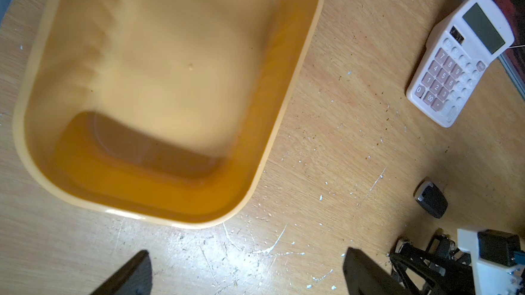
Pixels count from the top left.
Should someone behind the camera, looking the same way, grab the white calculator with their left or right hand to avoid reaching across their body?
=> right
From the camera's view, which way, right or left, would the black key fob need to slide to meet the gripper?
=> left
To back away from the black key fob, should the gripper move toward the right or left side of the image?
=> left
